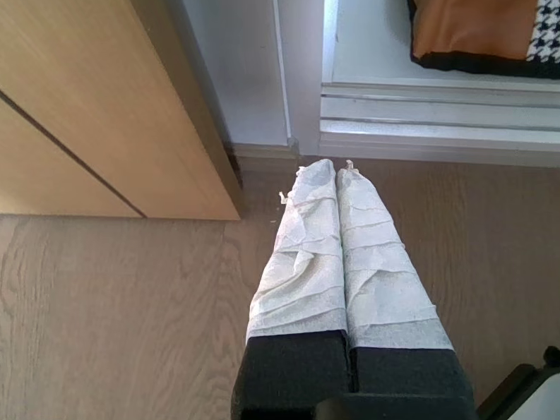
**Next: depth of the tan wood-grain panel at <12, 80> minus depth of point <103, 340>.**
-0.330 m

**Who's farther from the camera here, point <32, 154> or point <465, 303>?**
point <465, 303>

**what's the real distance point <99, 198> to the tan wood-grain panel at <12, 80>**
0.294 m

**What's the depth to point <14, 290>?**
0.737 m

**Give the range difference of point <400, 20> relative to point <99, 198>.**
0.142 m

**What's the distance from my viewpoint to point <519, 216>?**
0.747 m

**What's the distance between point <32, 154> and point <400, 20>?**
0.624 m

